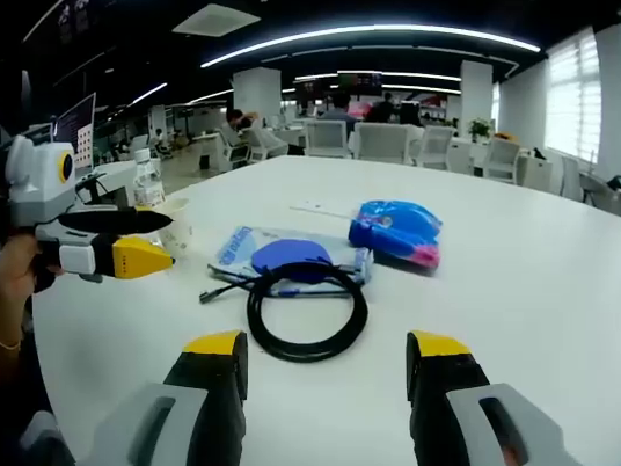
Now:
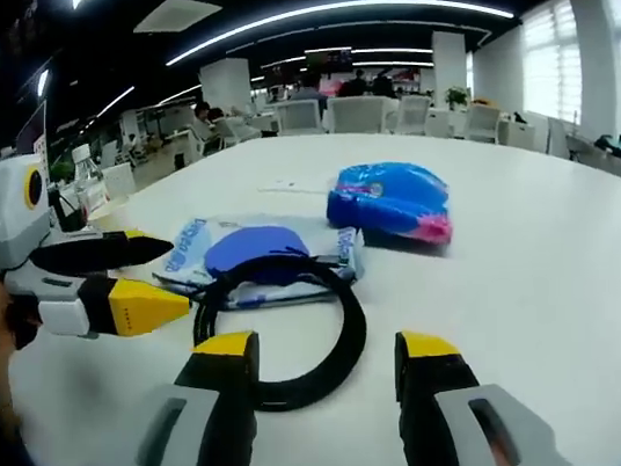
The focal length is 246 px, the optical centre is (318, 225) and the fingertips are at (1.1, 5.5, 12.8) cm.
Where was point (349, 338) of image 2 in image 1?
[355, 320]
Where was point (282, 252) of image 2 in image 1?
[314, 260]
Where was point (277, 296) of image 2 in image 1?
[308, 290]
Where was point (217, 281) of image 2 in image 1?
[263, 276]
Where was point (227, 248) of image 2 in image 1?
[270, 253]
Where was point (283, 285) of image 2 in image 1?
[312, 283]
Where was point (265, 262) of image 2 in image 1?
[300, 266]
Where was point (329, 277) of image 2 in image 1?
[346, 281]
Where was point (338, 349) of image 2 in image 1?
[347, 326]
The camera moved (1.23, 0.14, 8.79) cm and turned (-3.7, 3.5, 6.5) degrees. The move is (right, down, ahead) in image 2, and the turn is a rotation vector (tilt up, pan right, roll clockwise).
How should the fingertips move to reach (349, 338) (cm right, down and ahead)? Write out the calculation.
In image 1: (355, 320)
Lens distortion: small
Corrected for the turn = (355, 320) rotated by (3.7, -3.5, -6.5) degrees = (348, 298)
Parallax in y = 298 - 338 = -40 px
Pixels from centre = 298 - 225 = 73 px
Depth = (focal length × move down - pixels from centre × move ahead) / parallax = (246 × 0.14 - 73 × 8.79) / (-40) = (34.44 - 641.67) / (-40) = -607.23 / (-40) = 15.2 cm
Right of the camera ≈ 2.0 cm
Down from the camera ≈ 7.6 cm
Offset = (right, down, depth) - fingertips = (2.0, 7.6, 15.2) - (1.1, 5.5, 12.8) = (0.9, 2.1, 2.4) cm
Between the fingers? no
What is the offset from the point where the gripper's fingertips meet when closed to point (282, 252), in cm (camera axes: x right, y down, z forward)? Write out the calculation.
In image 1: (314, 260)
Lens distortion: small
Corrected for the turn = (314, 260) rotated by (3.7, -3.5, -6.5) degrees = (302, 245)
Parallax in x = 302 - 282 = 20 px
Pixels from centre = 302 - 318 = -16 px
Depth = (focal length × move right - pixels from centre × move ahead) / parallax = (246 × 1.23 - (-16) × 8.79) / 20 = (302.58 - (-140.64)) / 20 = 443.22 / 20 = 22.2 cm
Right of the camera ≈ -3.4 cm
Down from the camera ≈ 2.4 cm
Offset = (right, down, depth) - fingertips = (-3.4, 2.4, 22.2) - (1.1, 5.5, 12.8) = (-4.5, -3.1, 9.4) cm
Between the fingers? no
